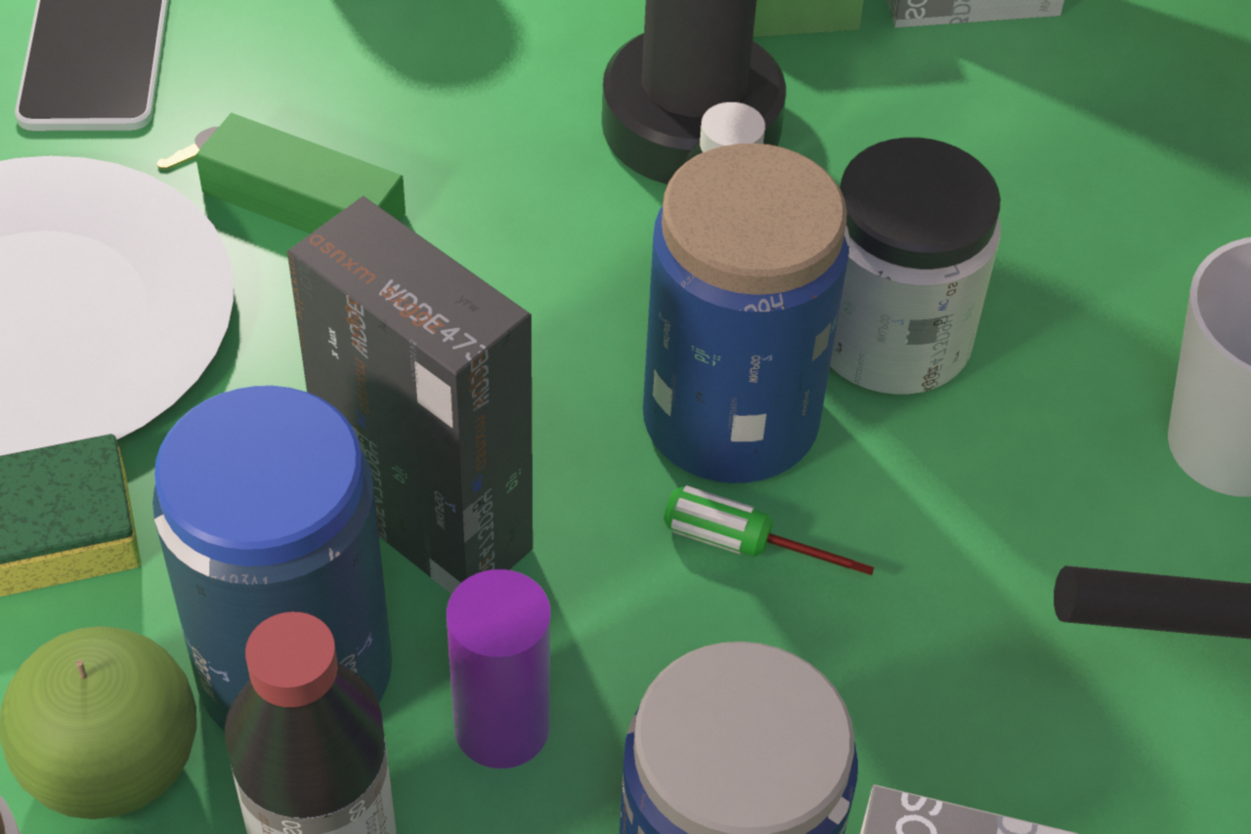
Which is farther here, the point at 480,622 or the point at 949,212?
the point at 949,212

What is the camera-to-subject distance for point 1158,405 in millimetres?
1009

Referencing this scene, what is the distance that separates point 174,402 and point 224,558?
0.24 m

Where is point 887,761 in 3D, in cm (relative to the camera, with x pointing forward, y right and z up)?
(88.4, 11.1, -14.6)

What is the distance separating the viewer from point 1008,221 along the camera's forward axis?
108.1cm

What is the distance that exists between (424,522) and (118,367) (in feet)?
0.64

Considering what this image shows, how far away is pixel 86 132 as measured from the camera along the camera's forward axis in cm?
110.0

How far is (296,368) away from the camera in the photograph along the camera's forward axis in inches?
39.61

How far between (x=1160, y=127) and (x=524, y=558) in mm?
441

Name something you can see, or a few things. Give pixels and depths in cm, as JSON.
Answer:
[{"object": "screwdriver", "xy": [736, 527], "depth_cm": 93.3}]

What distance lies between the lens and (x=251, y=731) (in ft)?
2.39

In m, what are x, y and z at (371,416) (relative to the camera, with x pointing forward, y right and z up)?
(0.873, -0.106, 0.000)

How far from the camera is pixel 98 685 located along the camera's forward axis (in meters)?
0.81

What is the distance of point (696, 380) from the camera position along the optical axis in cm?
91.5

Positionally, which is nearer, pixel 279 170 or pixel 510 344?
pixel 510 344

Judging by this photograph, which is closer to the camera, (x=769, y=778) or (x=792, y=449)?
(x=769, y=778)

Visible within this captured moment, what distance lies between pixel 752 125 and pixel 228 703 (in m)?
0.36

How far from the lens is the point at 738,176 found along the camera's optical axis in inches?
35.04
